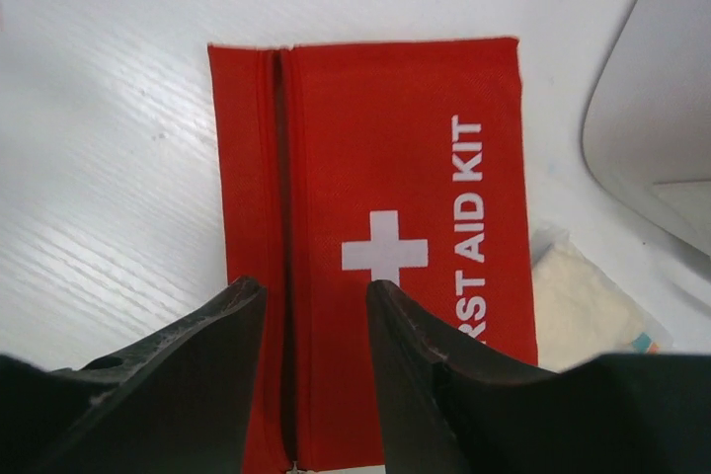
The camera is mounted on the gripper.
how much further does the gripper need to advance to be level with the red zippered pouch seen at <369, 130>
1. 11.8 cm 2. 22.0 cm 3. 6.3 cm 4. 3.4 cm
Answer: 3
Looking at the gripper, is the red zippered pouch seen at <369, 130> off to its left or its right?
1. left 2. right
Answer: 2
